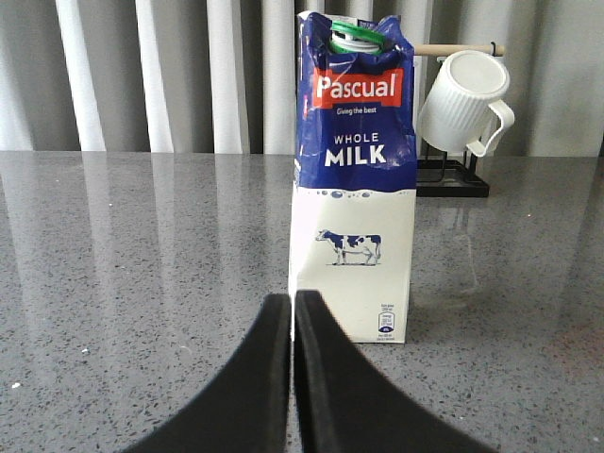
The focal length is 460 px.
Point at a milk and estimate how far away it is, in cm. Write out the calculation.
Location: (355, 180)
Edges: (295, 175), (415, 180)
Apparent size = √((415 − 295)² + (180 − 175)²) = 120 px
Physical size ≈ 6.9 cm
Depth = focal length × physical size / apparent size = 460 × 6.9 / 120 = 26.4 cm
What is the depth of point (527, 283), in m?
0.383
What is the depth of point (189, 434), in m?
0.061
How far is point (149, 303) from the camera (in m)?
0.349
